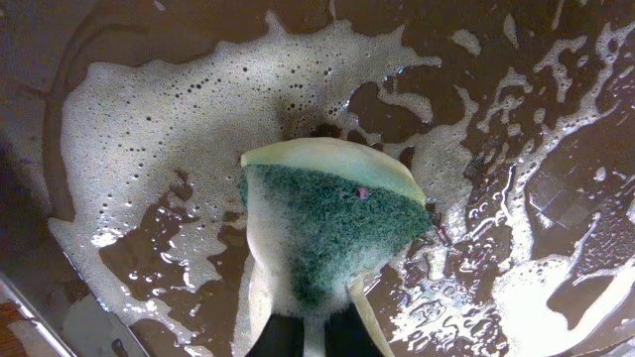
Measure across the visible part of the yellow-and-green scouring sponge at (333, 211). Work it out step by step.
Actual size ≈ 4.0 cm
Opposite edges: (311, 138), (354, 279)
Size in the image = sqrt((354 - 311)^2 + (279 - 138)^2) = 147 px
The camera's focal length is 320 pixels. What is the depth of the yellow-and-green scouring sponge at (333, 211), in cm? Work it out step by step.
Depth = focal length * actual size / size in the image = 320 * 4.0 / 147 = 8.7 cm
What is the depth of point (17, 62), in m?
0.084
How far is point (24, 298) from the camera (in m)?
0.104
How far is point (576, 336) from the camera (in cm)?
19.7
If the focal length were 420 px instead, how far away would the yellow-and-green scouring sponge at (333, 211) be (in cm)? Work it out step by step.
Depth = focal length * actual size / size in the image = 420 * 4.0 / 147 = 11.4 cm
